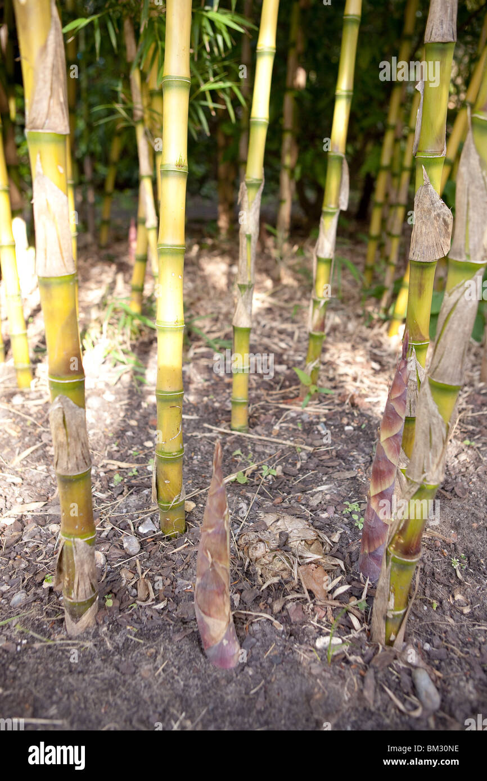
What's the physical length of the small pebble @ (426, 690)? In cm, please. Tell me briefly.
Best guess, 4.5 cm.
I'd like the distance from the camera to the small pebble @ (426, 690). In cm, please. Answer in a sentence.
I'd say 69.2 cm.
